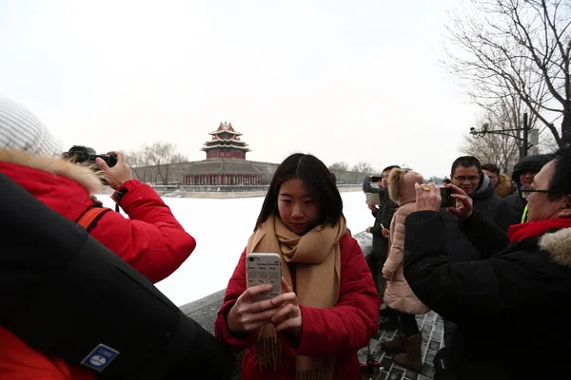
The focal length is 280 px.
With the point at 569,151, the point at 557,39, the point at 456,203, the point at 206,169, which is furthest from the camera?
the point at 206,169

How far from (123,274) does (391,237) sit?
2693mm

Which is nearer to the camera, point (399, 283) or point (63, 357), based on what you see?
point (63, 357)

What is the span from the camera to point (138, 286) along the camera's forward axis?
2.56 feet

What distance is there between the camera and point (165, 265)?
3.56ft

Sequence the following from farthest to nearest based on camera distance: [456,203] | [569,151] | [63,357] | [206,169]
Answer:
1. [206,169]
2. [456,203]
3. [569,151]
4. [63,357]

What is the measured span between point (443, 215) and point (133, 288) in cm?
248

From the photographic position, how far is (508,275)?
110 centimetres

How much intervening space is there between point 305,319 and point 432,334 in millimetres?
3059

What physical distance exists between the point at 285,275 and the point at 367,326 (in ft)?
1.45

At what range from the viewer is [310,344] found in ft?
3.61

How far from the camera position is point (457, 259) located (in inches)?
104

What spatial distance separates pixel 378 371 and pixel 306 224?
206 centimetres

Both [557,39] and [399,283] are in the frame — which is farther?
[557,39]

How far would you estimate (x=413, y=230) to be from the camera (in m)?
1.42

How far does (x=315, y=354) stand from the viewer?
3.71 feet

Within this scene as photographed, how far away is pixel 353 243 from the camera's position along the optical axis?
5.32 ft

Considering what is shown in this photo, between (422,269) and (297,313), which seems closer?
(297,313)

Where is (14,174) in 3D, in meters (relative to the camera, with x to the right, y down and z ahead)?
(-0.75, -0.04, 0.78)

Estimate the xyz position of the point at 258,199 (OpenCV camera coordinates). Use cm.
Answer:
(-252, 84, 2628)

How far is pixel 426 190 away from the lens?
5.15 ft

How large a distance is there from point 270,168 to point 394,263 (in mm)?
39938

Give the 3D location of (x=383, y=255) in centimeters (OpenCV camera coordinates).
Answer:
(128, 85, 370)
